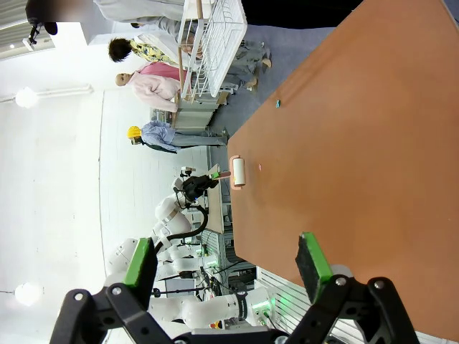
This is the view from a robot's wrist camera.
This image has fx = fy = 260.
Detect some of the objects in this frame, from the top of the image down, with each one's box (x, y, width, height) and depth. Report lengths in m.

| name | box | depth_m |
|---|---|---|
| round white lamp | [15, 87, 24, 21] | 3.332 |
| round white lamp | [0, 282, 42, 25] | 2.872 |

